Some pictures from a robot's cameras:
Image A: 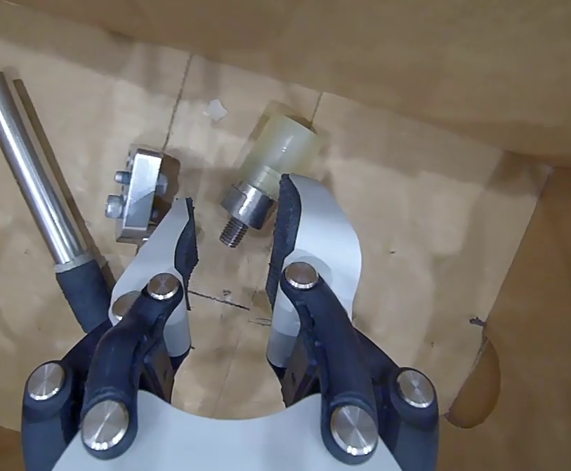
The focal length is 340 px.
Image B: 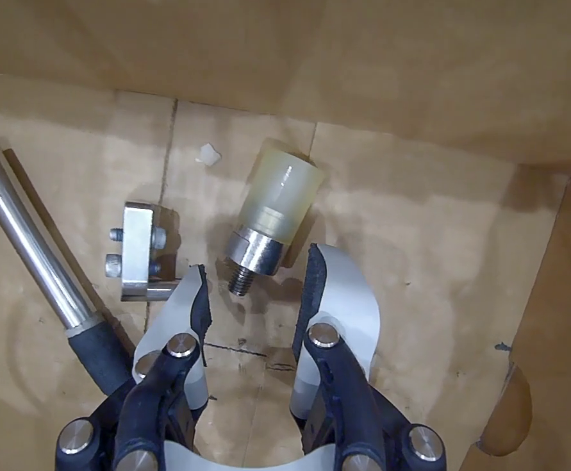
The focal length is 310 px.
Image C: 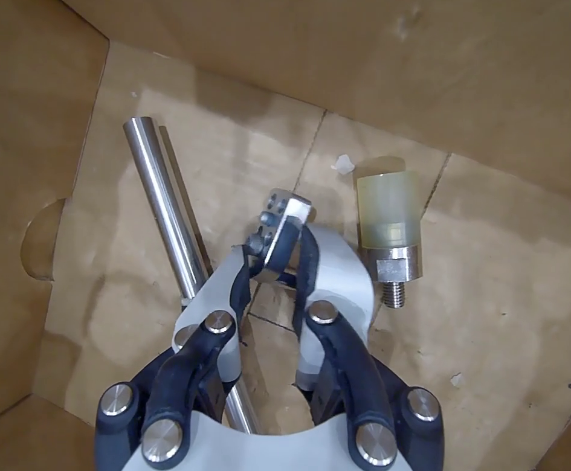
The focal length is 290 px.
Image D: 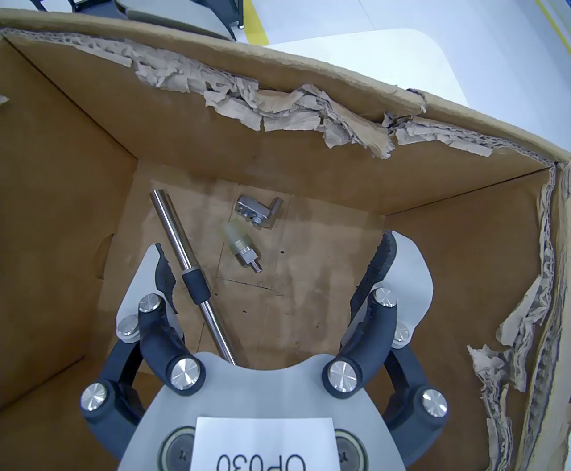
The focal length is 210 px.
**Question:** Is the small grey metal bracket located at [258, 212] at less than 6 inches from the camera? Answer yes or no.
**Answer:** no

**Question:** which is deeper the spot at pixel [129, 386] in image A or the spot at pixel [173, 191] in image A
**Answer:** the spot at pixel [173, 191] in image A

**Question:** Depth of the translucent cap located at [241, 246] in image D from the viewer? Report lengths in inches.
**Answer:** 8.6 inches

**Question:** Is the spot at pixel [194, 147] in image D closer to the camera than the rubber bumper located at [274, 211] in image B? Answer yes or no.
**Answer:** no

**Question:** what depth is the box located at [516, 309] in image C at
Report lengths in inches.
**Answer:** 5.3 inches

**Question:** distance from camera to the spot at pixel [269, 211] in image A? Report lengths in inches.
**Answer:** 5.8 inches

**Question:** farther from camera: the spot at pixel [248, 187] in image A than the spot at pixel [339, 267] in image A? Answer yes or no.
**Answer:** yes

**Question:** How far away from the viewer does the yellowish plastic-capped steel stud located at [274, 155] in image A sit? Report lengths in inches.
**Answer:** 5.4 inches

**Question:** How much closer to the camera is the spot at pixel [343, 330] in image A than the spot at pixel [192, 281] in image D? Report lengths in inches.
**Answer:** 5.0 inches

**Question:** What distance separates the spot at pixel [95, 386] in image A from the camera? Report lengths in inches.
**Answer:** 2.5 inches

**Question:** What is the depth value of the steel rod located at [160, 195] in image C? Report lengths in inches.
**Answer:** 5.2 inches

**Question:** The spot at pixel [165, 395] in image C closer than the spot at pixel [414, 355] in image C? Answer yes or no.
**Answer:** yes

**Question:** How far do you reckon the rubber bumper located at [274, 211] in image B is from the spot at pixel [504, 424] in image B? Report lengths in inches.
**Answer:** 5.9 inches

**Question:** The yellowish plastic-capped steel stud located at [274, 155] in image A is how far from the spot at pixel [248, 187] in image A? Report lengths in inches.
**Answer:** 0.7 inches

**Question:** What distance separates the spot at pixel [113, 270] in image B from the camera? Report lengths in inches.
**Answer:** 4.6 inches

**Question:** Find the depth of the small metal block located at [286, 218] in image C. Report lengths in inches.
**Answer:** 4.9 inches

